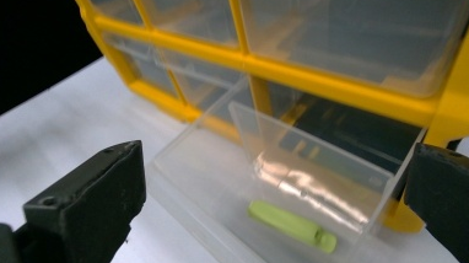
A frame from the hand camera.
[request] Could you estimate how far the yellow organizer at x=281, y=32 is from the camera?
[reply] approx. 6.1 inches
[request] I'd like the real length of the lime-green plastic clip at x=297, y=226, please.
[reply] approx. 2.6 inches
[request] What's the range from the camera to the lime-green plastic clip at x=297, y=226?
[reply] approx. 7.3 inches
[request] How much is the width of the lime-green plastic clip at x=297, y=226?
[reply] approx. 0.6 inches
